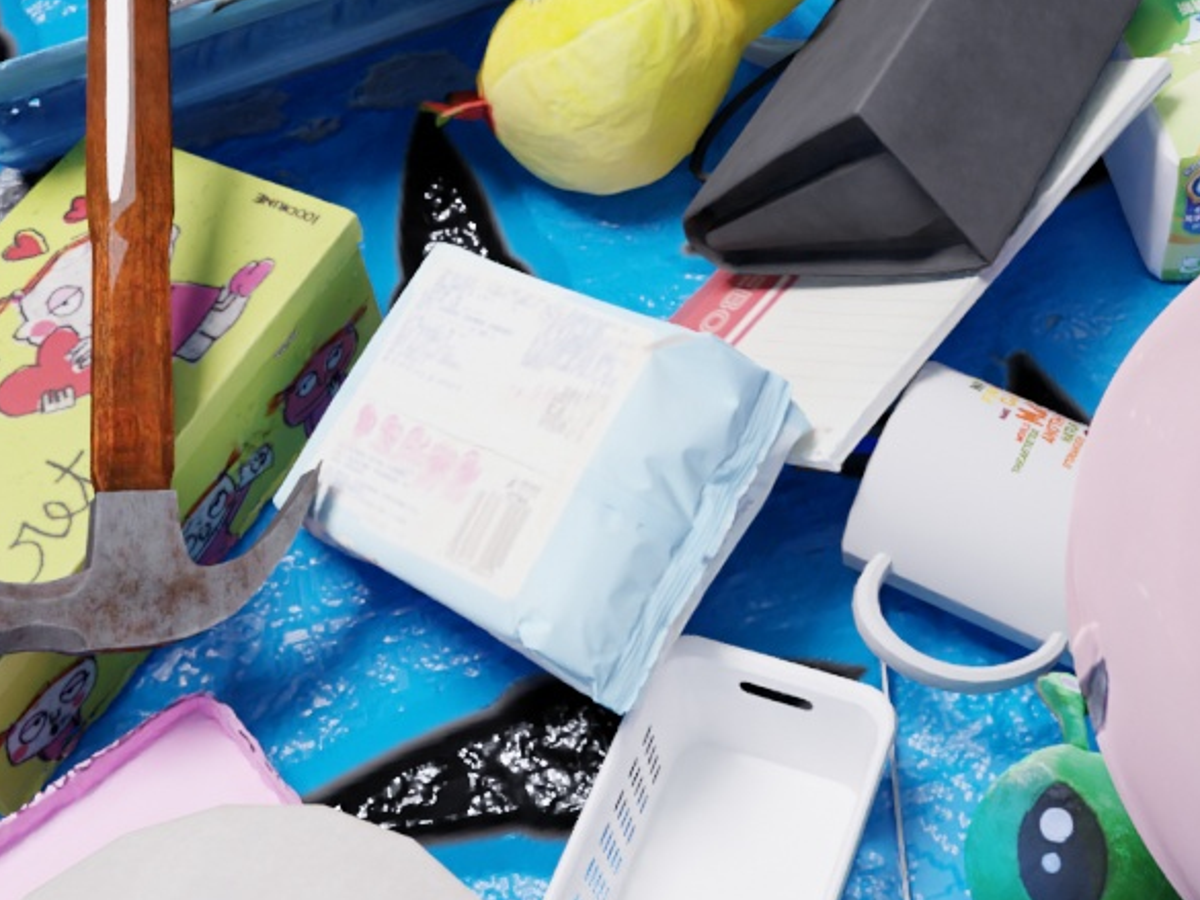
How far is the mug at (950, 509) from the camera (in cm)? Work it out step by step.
Edge pixels: (958, 370), (958, 692)
Physical size ≈ 10.6 cm
Size in pixels = 692 - 370 = 322 px
Focal length ≈ 1880 px
Depth = focal length × physical size / size in pixels = 1880 × 10.6 / 322 = 61.9 cm
